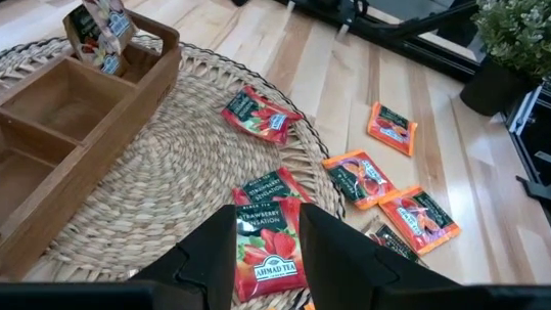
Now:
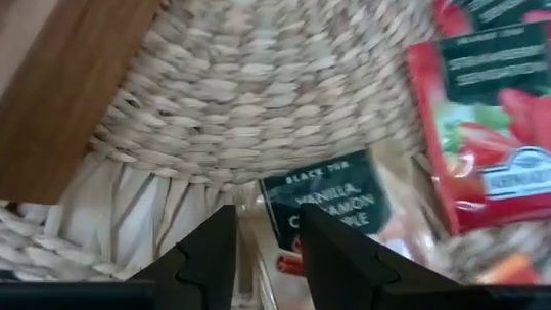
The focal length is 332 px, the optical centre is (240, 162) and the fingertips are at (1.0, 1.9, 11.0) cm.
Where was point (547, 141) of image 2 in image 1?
[280, 252]
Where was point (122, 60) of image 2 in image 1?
[74, 208]
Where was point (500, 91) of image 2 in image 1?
[260, 230]
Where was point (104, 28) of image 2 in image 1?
[73, 192]
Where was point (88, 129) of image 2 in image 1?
[48, 242]
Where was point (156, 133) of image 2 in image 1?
[85, 246]
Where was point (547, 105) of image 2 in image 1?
[279, 236]
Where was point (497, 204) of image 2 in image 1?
[260, 283]
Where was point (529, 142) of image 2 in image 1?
[273, 253]
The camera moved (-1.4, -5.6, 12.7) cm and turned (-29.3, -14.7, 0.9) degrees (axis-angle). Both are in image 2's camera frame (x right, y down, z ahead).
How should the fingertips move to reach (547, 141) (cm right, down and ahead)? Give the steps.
Same point in image 1: (280, 252)
Lens distortion: small
Without the rotation = (280, 252) rotated by (29.3, 14.7, -0.9) degrees = (373, 76)
Parallax in x = 373 - 547 = -174 px
Pixels from centre = 373 - 240 = 133 px
Depth = (focal length * move right - pixels from centre * move ahead) / parallax = (332 * (-1.4) - 133 * 12.7) / (-174) = (-464.8 - 1689.1) / (-174) = -2153.9 / (-174) = 12.4 cm
Right of the camera = (x - centre x) * depth / focal length = (547 - 240) * 12.4 / 332 = 11.5 cm
Down from the camera = (y - centre y) * depth / focal length = (141 - 162) * 12.4 / 332 = -0.8 cm
Offset = (right, down, depth) - fingertips = (11.5, -0.8, 12.4) - (1.0, 1.9, 11.0) = (10.5, -2.7, 1.4) cm
Would the fingertips close on that exact spot? no
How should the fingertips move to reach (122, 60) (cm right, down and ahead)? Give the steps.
Same point in image 1: (74, 208)
Lens distortion: small
Without the rotation = (74, 208) rotated by (29.3, 14.7, -0.9) degrees = (165, 37)
Parallax in x = 165 - 122 = 43 px
Pixels from centre = 165 - 240 = -75 px
Depth = (focal length * move right - pixels from centre * move ahead) / parallax = (332 * (-1.4) - (-75) * 12.7) / 43 = (-464.8 - (-952.5)) / 43 = 487.7 / 43 = 11.3 cm
Right of the camera = (x - centre x) * depth / focal length = (122 - 240) * 11.3 / 332 = -4.0 cm
Down from the camera = (y - centre y) * depth / focal length = (60 - 162) * 11.3 / 332 = -3.5 cm
Offset = (right, down, depth) - fingertips = (-4.0, -3.5, 11.3) - (1.0, 1.9, 11.0) = (-5.0, -5.4, 0.3) cm
Would the fingertips close on that exact spot? no
